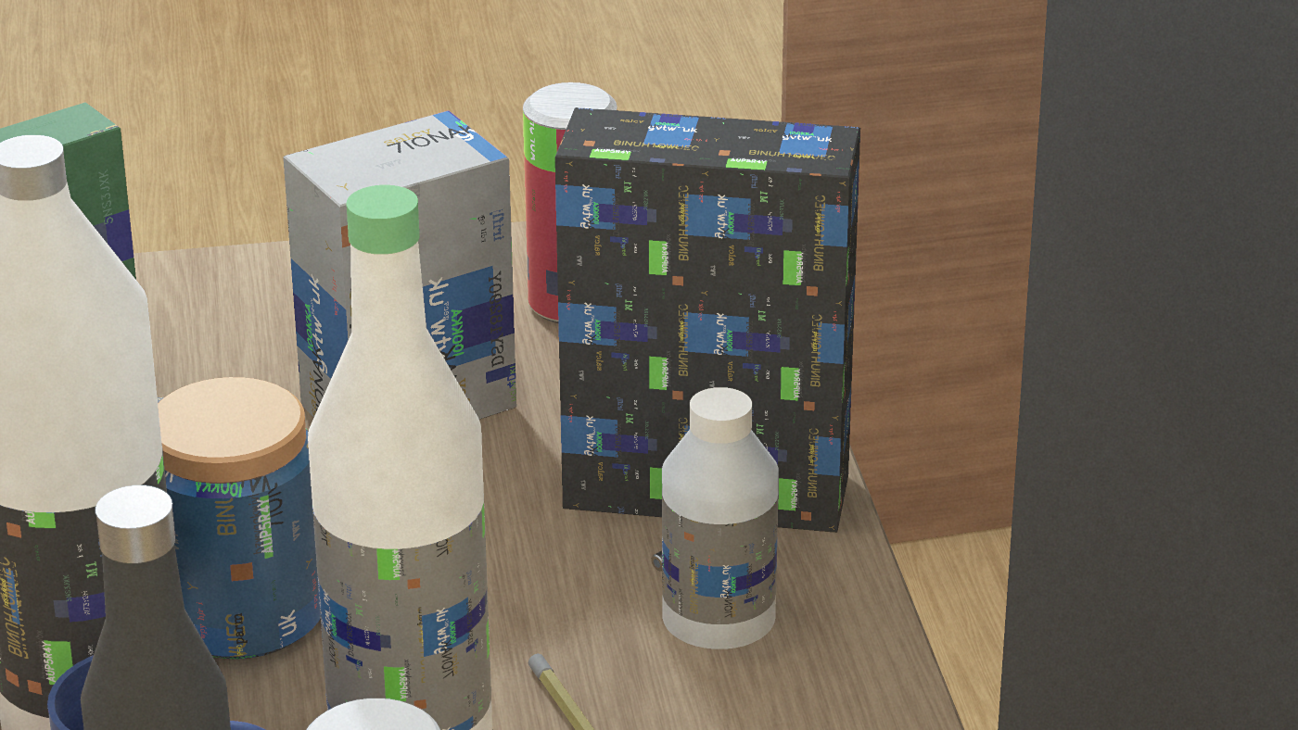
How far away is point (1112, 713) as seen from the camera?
192.2cm

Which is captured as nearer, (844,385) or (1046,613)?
(844,385)

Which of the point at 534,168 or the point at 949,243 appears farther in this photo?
the point at 949,243

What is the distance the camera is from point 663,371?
160.8 centimetres

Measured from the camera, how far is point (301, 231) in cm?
167.7

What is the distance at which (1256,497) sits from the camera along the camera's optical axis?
1.62m

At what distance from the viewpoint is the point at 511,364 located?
1732mm

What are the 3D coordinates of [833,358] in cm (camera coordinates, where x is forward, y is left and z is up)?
(158.8, -9.3, 0.3)

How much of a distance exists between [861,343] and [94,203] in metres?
1.51

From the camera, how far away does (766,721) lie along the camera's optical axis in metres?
1.51

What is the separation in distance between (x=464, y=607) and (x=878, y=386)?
1.75 metres

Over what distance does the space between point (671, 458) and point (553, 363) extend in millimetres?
269

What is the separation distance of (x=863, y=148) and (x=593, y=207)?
1.43 metres

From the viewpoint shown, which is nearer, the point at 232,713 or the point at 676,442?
the point at 232,713

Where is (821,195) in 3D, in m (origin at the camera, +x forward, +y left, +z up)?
(1.541, -0.085, 0.083)

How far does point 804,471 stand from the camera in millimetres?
1626

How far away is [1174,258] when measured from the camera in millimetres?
1718
